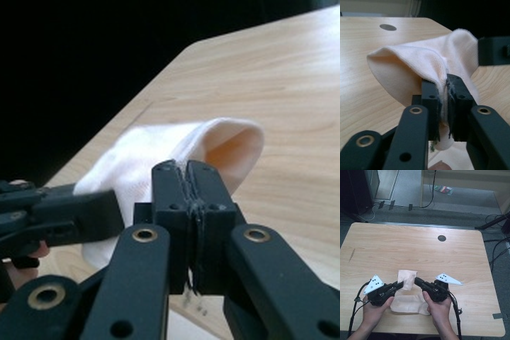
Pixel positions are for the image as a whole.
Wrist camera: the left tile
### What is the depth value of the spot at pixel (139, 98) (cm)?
55.2 cm

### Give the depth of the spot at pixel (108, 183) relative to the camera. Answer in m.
0.148 m

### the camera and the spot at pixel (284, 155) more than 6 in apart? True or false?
True

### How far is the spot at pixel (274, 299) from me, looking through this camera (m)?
0.053 m

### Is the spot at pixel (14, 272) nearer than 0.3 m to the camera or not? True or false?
True

